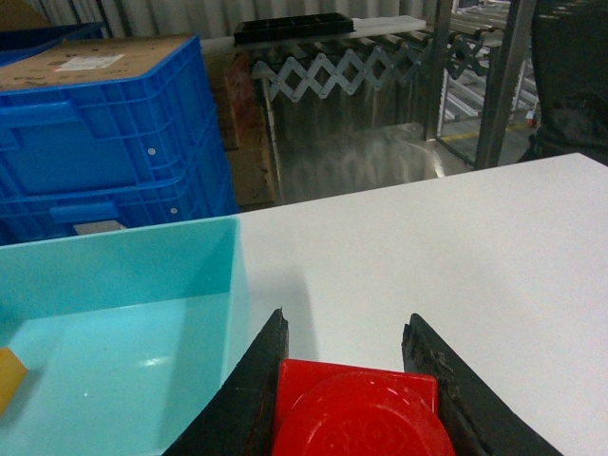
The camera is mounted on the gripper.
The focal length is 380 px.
Query: is the blue box at pixel (233, 286) further away than 10cm from cam
Result: yep
Query: Can you see whether the spot at pixel (384, 268) or the red block at pixel (361, 413) is farther from the camera? Reply in plain English.
Result: the spot at pixel (384, 268)
Query: Of the two, the spot at pixel (318, 69) and the spot at pixel (175, 117), which is closest to the camera? Reply in plain English.
Result: the spot at pixel (175, 117)
Query: Tell me if the spot at pixel (310, 32) is farther away than the spot at pixel (97, 440).
Result: yep
Query: Is the spot at pixel (349, 29) more remote from the camera than the spot at pixel (173, 427)?
Result: yep
Query: The red block at pixel (361, 413) is how far from the spot at pixel (318, 69) (centimeters)? Reply in plain English.
Result: They're about 149.9cm apart.
